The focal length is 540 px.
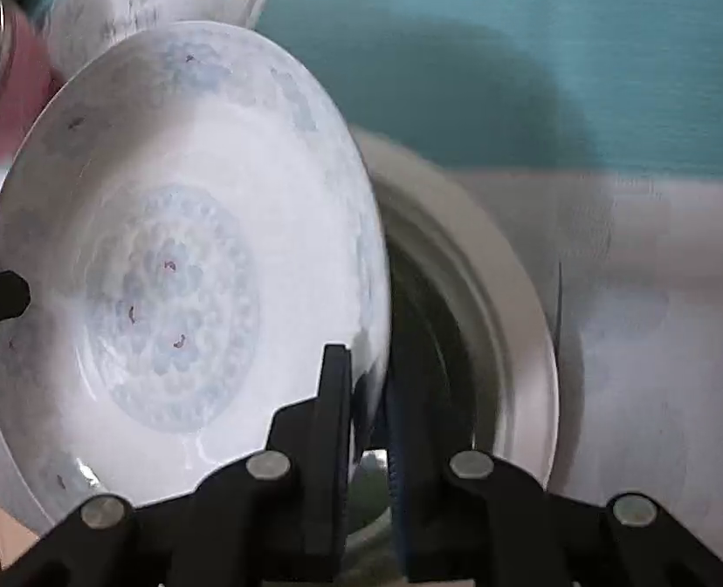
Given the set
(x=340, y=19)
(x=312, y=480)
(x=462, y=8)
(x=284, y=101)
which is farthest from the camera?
(x=340, y=19)

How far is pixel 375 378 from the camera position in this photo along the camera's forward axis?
113 millimetres

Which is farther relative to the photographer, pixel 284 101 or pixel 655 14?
pixel 655 14

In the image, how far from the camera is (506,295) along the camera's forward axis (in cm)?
18.2

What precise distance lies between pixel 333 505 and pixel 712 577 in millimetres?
57

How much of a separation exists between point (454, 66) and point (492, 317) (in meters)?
0.10

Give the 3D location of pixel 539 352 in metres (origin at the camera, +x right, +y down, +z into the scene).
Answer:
(0.061, 0.022, 0.178)

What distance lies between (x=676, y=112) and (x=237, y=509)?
0.20 meters

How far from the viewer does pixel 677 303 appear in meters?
0.18

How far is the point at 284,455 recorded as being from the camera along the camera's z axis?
8.3 centimetres

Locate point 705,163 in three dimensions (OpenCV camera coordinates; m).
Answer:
(0.133, -0.046, 0.171)

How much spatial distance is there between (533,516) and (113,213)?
0.566 ft

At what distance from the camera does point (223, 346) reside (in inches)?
6.38

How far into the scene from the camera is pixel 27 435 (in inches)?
6.72

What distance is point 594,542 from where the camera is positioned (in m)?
0.07

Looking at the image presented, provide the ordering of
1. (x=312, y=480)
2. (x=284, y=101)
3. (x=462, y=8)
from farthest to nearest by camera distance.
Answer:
(x=462, y=8) > (x=284, y=101) > (x=312, y=480)

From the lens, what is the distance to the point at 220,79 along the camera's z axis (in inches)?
6.12

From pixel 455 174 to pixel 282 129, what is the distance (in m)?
0.08

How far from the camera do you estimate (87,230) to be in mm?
187

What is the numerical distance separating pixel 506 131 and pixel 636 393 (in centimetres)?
11.5

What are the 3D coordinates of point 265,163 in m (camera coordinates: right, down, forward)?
(-0.029, -0.039, 0.156)

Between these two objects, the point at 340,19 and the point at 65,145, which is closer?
the point at 65,145

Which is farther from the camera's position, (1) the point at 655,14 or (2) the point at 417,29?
(2) the point at 417,29
